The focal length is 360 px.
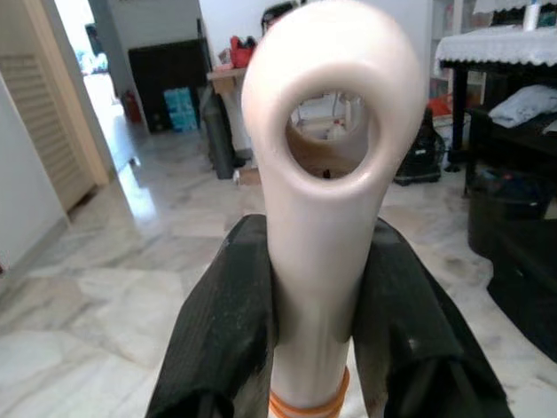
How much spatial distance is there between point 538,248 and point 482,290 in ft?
0.787

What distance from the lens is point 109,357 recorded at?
3.450 feet

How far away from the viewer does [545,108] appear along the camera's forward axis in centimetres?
115.6

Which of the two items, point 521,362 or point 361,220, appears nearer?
point 361,220

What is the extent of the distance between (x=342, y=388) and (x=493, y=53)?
1.606m

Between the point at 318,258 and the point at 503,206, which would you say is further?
the point at 503,206

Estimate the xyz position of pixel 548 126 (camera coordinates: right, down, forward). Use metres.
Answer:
(0.809, -0.247, 1.065)

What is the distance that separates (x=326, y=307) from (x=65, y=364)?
1244 mm

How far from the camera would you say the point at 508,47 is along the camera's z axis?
1.273m

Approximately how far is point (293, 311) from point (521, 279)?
1036 millimetres

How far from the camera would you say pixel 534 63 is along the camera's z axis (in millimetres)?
1177

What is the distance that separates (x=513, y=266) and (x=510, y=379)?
0.272 meters

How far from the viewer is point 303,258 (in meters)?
0.066

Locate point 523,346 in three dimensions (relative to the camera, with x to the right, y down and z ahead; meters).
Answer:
(0.614, 0.344, 0.894)

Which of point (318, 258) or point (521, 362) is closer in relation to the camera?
point (318, 258)

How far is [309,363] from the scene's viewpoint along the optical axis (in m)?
0.087

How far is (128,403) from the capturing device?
913 mm

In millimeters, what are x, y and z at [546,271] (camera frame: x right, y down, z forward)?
(617, 143, 820)

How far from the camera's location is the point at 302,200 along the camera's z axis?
6.0 cm

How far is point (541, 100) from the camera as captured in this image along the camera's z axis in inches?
45.90

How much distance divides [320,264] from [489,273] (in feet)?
4.149
